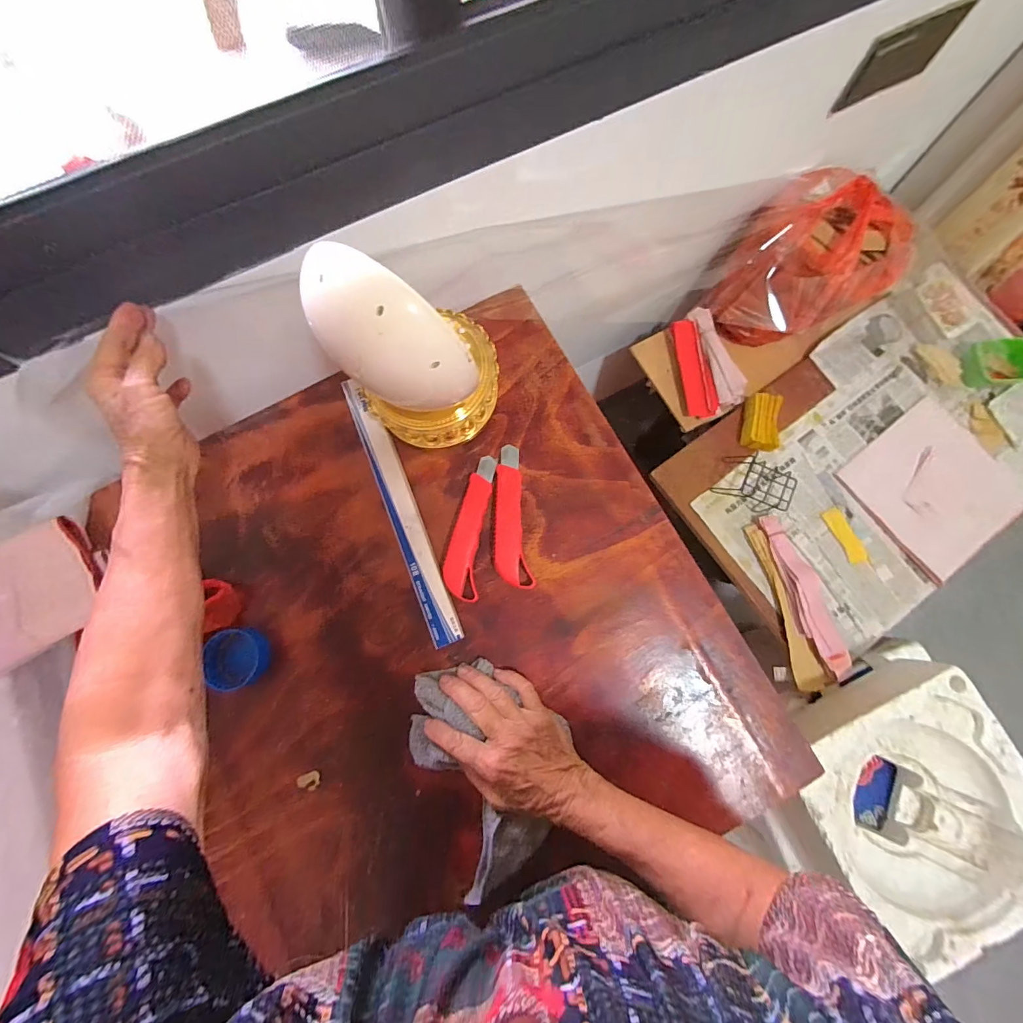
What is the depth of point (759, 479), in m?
0.764
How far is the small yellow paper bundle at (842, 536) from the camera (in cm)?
80.2
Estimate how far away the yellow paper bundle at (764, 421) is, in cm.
82.1
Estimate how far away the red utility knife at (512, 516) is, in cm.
45.3
